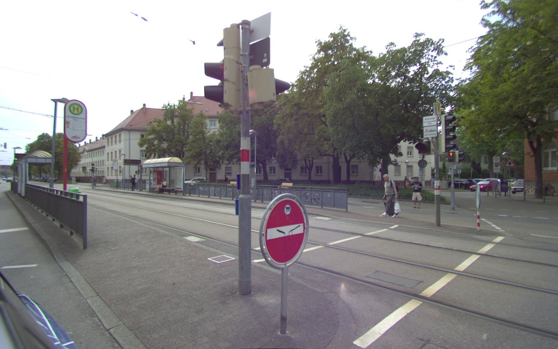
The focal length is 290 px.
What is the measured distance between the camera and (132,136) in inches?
2141

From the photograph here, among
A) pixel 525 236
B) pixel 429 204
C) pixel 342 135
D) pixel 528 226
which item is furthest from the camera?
pixel 342 135

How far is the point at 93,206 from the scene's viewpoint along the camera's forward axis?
13.9m

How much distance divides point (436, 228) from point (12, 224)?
12.4 meters

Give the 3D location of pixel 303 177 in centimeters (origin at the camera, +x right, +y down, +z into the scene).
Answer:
(520, 71, 5297)

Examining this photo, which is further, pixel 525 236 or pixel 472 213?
pixel 472 213

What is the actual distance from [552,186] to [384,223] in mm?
24359

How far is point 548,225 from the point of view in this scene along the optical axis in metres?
9.44

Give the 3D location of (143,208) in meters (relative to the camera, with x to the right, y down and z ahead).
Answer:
(-6.14, 1.57, 13.53)

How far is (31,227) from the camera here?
7.71m

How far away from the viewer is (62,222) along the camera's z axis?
23.6ft

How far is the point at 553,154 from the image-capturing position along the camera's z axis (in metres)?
24.1

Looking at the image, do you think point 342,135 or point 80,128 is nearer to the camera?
point 80,128

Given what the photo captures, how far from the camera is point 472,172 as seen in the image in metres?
53.1

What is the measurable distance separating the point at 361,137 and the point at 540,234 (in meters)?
12.8

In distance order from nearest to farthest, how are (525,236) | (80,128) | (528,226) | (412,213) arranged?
(525,236) < (80,128) < (528,226) < (412,213)

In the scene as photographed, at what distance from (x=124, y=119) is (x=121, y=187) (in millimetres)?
33556

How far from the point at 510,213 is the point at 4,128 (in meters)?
59.7

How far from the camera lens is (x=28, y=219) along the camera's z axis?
29.2 ft

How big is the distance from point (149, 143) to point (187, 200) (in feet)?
117

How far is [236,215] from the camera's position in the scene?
35.6 ft

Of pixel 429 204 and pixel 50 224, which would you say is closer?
pixel 50 224

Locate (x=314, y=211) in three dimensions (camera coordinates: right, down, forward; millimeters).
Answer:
(1538, 1439, 11212)
